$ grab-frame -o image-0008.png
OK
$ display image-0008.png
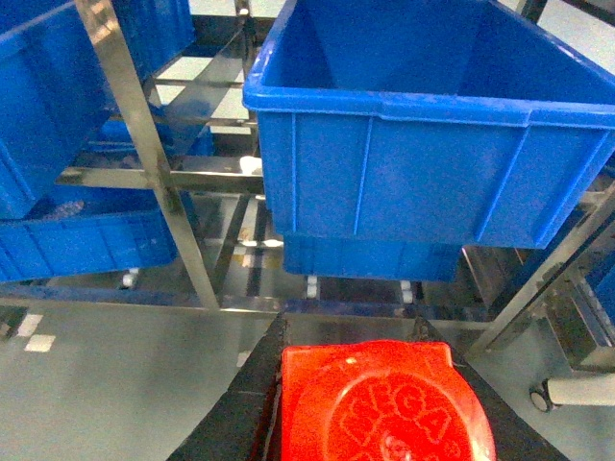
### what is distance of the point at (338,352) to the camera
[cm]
7.5cm

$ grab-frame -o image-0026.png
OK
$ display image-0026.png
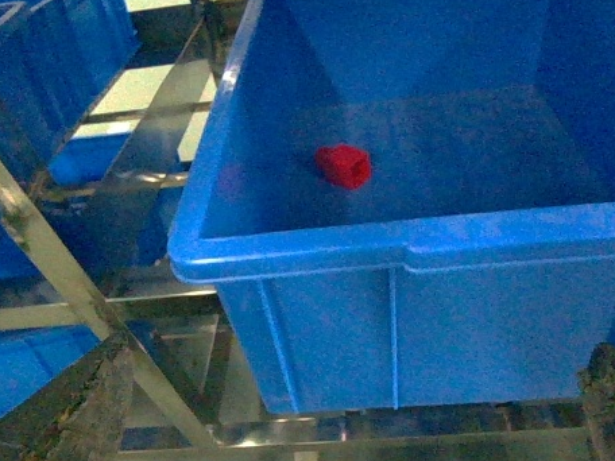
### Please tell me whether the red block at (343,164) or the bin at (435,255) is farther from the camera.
the red block

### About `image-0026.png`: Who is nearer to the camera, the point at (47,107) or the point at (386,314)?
the point at (386,314)

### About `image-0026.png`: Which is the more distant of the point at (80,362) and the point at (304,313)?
the point at (304,313)

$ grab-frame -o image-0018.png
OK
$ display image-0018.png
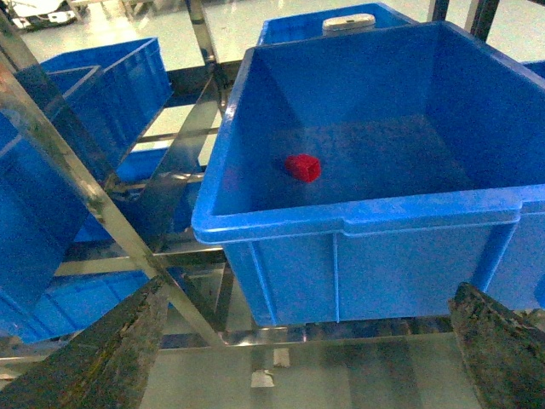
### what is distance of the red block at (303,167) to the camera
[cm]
55.3cm

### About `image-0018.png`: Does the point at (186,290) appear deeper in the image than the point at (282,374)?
no

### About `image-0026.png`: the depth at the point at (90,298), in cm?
49.6cm

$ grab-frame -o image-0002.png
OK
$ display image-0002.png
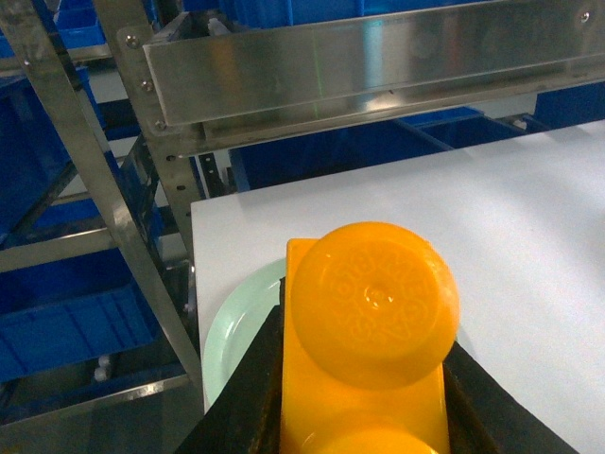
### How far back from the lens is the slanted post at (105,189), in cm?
49.9cm

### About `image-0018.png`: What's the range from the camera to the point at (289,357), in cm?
107.0cm

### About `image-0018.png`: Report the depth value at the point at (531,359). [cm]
7.1cm

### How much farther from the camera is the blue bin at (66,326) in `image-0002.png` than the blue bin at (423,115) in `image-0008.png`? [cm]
48.3cm

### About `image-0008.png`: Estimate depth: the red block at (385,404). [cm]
6.4cm

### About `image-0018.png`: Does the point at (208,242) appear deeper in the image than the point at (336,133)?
no

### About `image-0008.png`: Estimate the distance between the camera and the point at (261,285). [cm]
121.1cm

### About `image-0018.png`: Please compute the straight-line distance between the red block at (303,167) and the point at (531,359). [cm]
49.3cm

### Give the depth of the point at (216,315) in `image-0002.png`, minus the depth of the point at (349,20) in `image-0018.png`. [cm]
-53.4cm

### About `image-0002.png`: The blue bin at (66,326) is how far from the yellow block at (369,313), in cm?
92.1cm

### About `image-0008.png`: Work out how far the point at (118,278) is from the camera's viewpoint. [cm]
99.3cm

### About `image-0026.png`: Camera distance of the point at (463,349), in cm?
30.7cm

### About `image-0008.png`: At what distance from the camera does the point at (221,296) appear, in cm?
89.3cm

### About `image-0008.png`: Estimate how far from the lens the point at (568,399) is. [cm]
87.0cm

